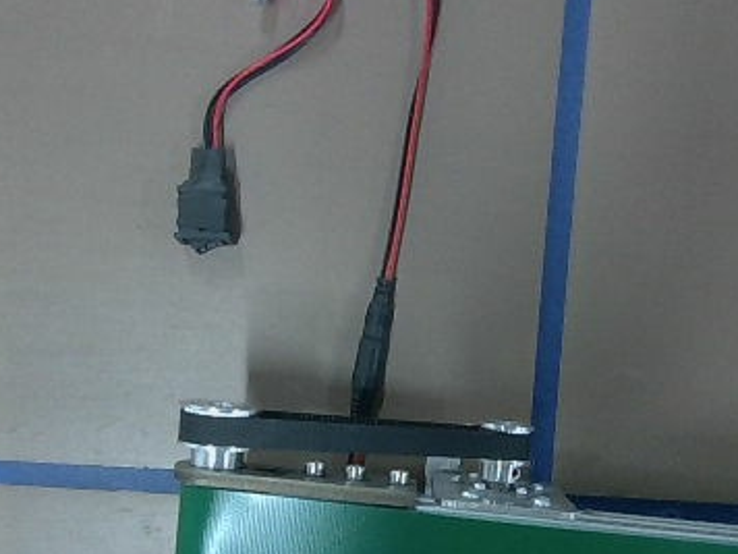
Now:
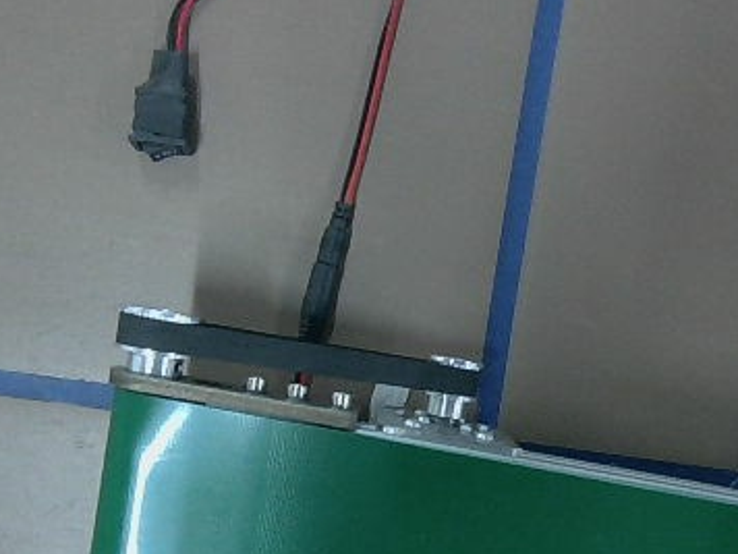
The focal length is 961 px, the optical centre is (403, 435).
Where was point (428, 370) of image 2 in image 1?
[479, 438]
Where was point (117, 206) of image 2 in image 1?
[167, 299]
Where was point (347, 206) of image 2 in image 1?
[388, 281]
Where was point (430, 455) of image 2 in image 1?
[487, 526]
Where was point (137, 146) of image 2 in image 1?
[183, 241]
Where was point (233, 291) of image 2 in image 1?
[284, 371]
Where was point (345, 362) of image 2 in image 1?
[397, 438]
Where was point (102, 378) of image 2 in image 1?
[165, 465]
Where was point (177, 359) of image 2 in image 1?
[238, 452]
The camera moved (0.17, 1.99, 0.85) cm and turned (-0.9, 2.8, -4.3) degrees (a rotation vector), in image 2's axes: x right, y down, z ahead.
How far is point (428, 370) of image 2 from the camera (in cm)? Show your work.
In image 1: (479, 438)
Lens distortion: small
Corrected for the turn = (479, 438) rotated by (0.9, -2.8, 4.3) degrees = (432, 427)
Disparity in y = 427 − 370 = 57 px
Pixels from centre = 427 − 435 = -8 px
Depth = (focal length × move down − pixels from centre × move ahead) / disparity = (961 × 1.99 − (-8) × 0.85) / 57 = (1912.39 − (-6.8)) / 57 = 1919.19 / 57 = 33.7 cm
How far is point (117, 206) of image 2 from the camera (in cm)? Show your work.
In image 1: (167, 299)
Lens distortion: small
Corrected for the turn = (167, 299) rotated by (0.9, -2.8, 4.3) degrees = (128, 262)
Disparity in y = 262 − 206 = 56 px
Pixels from centre = 262 − 435 = -173 px
Depth = (focal length × move down − pixels from centre × move ahead) / disparity = (961 × 1.99 − (-173) × 0.85) / 56 = (1912.39 − (-147.05)) / 56 = 2059.44 / 56 = 36.8 cm
